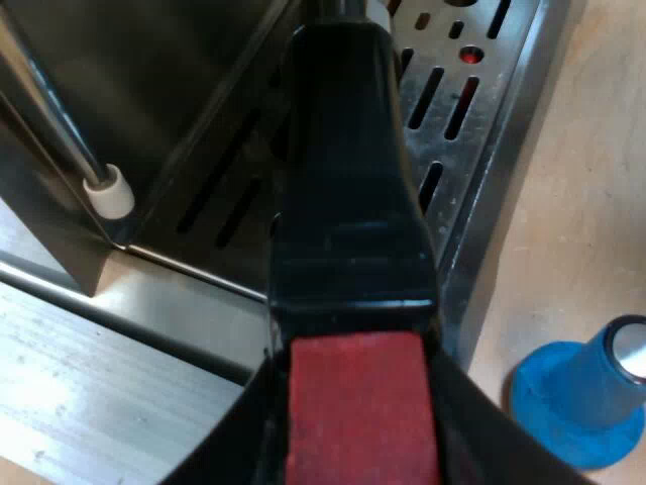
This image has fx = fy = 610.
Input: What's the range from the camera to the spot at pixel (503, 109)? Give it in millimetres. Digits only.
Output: 255
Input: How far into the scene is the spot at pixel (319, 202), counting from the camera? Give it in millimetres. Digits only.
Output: 100
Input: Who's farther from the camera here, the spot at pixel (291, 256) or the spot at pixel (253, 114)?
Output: spot at pixel (253, 114)
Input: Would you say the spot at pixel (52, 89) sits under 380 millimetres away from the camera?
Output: Yes.
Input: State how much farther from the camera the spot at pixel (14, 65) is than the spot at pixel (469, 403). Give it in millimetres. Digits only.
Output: 54
